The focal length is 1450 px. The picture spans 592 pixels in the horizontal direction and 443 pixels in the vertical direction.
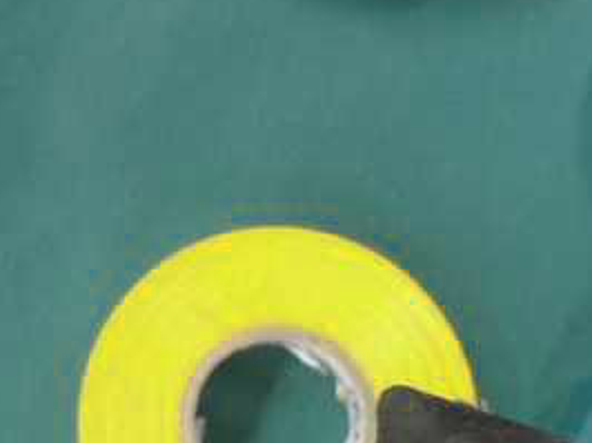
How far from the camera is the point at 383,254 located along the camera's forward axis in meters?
0.286

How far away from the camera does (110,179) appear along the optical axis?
281 millimetres

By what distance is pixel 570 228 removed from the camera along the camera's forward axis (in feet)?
0.954

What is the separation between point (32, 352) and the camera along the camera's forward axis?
27.5 centimetres

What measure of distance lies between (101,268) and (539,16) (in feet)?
0.326

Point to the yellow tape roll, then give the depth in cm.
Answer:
(277, 421), 27.9 cm

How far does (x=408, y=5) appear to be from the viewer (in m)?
0.293

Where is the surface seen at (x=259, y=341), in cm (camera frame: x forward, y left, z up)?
(26.4, 0.7, -2.2)

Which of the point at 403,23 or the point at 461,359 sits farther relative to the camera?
the point at 403,23

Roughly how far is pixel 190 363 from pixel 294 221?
0.130 feet

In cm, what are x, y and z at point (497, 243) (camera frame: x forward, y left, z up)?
(28.9, -3.9, -0.5)

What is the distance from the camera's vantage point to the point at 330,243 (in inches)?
10.54

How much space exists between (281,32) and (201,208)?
0.038 m

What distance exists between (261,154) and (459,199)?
4.0 centimetres

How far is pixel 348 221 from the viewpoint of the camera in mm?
286

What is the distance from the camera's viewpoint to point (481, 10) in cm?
29.4
